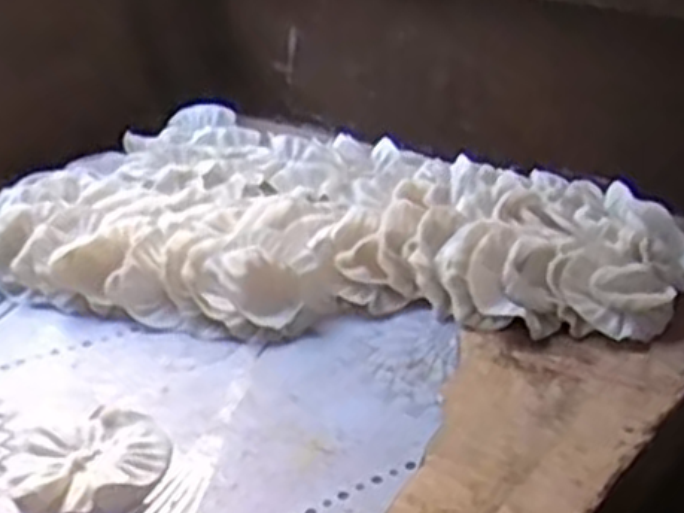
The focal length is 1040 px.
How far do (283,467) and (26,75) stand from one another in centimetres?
46.6

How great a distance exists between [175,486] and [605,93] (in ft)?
1.18

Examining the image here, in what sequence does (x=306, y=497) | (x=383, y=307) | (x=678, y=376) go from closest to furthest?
(x=306, y=497), (x=678, y=376), (x=383, y=307)

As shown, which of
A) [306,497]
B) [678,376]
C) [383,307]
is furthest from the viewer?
[383,307]

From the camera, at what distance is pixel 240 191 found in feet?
2.42

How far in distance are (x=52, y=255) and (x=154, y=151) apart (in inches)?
5.97

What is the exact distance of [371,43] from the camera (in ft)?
2.60

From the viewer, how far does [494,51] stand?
0.70 metres

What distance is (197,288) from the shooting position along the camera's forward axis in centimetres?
62.2

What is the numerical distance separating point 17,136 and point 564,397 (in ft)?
1.68

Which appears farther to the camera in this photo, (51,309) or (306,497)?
(51,309)

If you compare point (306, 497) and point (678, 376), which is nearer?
point (306, 497)

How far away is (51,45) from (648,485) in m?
0.57

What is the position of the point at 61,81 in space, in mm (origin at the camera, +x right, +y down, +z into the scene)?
(-219, -135, 871)

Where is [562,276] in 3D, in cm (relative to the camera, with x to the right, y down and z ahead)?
(12.6, 1.2, 58.9)

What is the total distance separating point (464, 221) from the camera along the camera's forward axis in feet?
2.10

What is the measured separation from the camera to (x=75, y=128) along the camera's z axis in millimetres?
888

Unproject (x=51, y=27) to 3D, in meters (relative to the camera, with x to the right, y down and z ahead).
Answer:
(-0.220, -0.171, 0.849)

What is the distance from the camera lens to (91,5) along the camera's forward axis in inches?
34.18

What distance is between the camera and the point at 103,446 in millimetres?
527

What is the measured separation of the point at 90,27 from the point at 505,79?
348 millimetres

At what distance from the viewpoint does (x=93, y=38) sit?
0.88 metres
